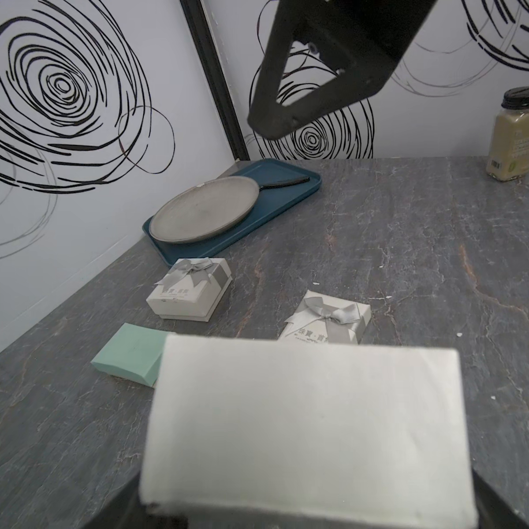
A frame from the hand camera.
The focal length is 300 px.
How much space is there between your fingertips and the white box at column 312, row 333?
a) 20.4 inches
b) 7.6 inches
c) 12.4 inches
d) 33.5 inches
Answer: b)
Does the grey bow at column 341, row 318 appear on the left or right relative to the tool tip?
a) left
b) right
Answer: b)
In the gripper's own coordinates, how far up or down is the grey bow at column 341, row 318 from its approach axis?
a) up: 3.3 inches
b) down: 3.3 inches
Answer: b)
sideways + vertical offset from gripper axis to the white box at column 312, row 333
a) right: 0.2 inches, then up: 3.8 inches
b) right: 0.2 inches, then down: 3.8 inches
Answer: b)
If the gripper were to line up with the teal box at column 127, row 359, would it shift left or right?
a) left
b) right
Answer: a)
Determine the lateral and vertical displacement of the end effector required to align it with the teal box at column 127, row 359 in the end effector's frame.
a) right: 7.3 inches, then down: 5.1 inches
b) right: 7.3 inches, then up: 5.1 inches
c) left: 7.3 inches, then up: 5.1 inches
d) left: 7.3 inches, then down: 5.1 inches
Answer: d)
